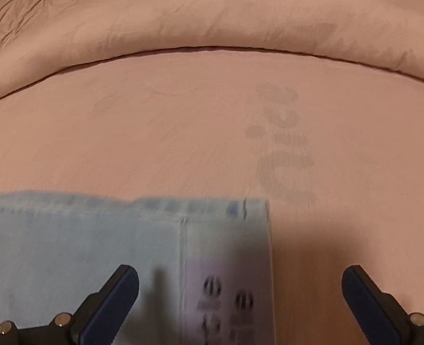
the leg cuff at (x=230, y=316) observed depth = 12.2 cm
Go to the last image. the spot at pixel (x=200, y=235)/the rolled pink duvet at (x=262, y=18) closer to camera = the spot at pixel (x=200, y=235)
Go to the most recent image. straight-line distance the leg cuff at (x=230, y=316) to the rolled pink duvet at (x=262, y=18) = 29.0 cm
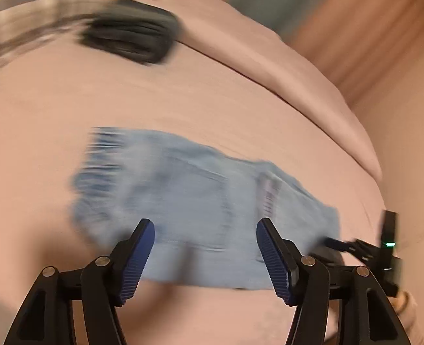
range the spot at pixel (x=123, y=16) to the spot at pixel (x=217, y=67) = 29.7 cm
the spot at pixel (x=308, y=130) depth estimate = 60.4 cm
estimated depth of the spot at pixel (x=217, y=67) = 51.2 cm
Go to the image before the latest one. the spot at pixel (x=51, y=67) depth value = 33.3 cm
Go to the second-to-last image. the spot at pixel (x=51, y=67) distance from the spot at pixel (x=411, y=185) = 51.9 cm
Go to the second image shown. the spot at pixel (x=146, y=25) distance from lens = 29.5 cm
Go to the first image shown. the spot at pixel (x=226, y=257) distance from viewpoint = 14.3 cm
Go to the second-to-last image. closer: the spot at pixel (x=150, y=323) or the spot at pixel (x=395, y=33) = the spot at pixel (x=150, y=323)
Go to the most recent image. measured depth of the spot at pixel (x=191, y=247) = 20.7 cm
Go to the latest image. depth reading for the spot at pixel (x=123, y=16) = 28.7 cm
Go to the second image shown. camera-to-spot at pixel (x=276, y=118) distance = 50.8 cm
